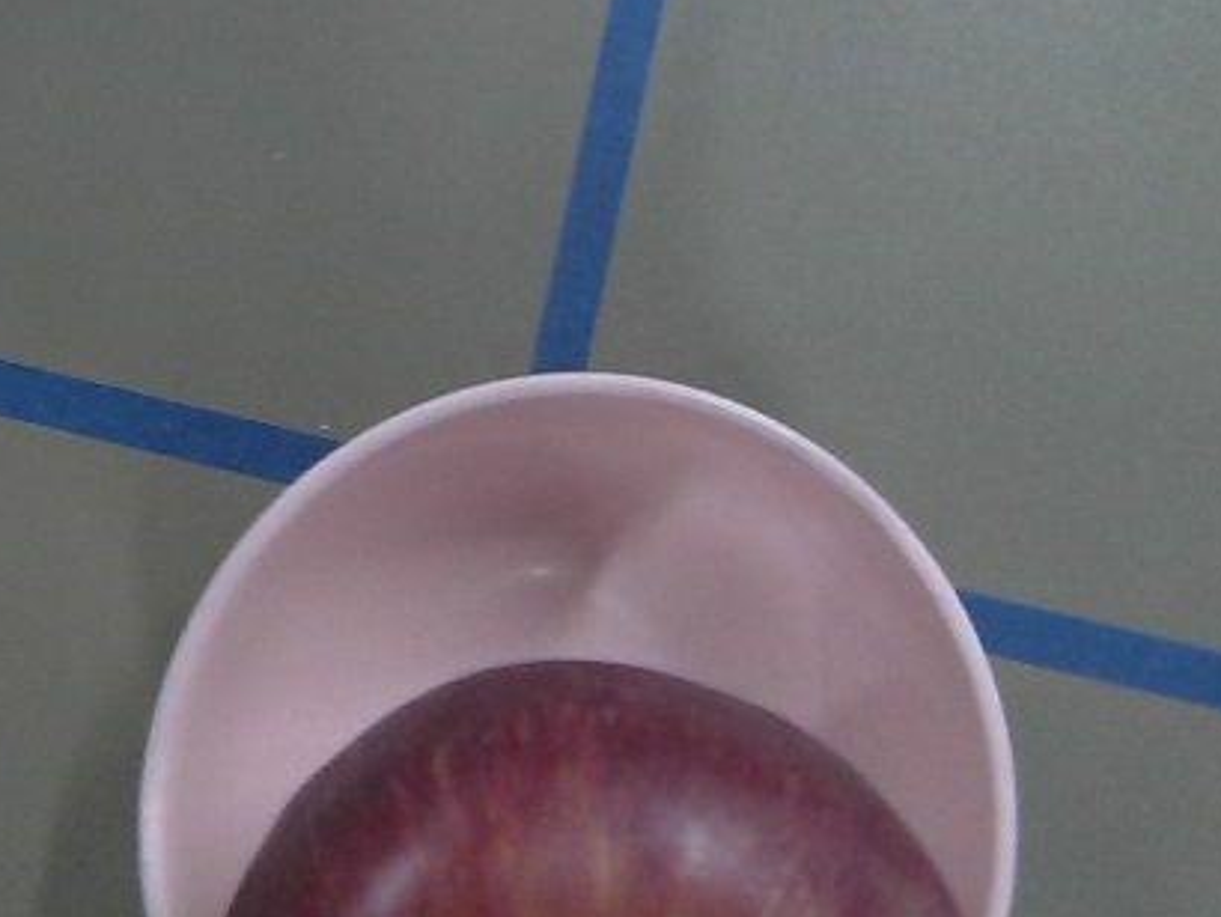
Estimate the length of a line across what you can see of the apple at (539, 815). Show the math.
Physical size ≈ 6.9 cm
Endpoints: (281, 815), (897, 815)
Apparent size = 897 - 281 = 616 px
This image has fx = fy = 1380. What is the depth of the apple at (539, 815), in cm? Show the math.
Distance = focal length × physical size / apparent size = 1380 × 6.9 / 616 = 15.5 cm
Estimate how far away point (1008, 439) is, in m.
0.25
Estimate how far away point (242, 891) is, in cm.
15.5
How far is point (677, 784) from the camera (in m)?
0.15
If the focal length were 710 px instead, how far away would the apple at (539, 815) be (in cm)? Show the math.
Distance = focal length × physical size / apparent size = 710 × 6.9 / 616 = 8.0 cm
